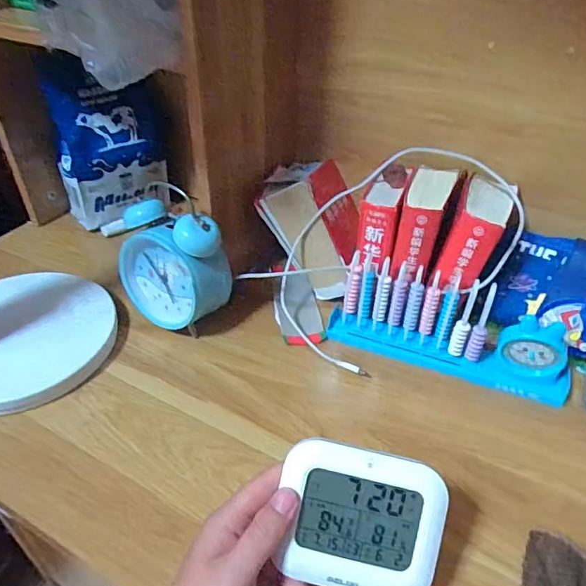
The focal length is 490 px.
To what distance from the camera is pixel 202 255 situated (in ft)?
1.600

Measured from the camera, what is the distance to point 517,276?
0.533m

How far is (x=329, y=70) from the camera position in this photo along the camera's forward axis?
551 millimetres

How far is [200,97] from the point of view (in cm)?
44.9

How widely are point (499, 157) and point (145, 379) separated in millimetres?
440

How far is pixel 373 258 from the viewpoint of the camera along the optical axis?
517 millimetres

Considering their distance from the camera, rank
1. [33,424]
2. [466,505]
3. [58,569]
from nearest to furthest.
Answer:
[466,505] → [33,424] → [58,569]

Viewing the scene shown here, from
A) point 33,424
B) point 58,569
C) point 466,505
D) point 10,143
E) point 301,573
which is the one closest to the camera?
point 301,573

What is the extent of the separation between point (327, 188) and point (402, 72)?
147 millimetres

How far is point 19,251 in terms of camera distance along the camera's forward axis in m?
0.700

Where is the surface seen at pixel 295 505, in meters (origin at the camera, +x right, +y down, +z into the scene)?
(0.002, 0.134, 0.309)

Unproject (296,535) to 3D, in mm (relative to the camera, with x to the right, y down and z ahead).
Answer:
(2, 154, 312)

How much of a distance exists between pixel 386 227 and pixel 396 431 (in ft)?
0.655

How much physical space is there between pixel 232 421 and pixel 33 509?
0.174 m

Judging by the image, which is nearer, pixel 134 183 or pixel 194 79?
pixel 194 79

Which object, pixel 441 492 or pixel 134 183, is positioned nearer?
pixel 441 492

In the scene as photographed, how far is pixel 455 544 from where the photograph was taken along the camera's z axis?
37.7 centimetres

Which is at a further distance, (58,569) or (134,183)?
(58,569)

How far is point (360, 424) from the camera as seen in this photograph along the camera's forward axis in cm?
46.3

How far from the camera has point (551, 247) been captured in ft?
1.712

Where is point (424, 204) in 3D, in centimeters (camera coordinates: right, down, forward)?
(12.7, -8.6, 47.8)

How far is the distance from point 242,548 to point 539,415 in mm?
328

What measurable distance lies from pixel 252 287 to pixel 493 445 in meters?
0.308
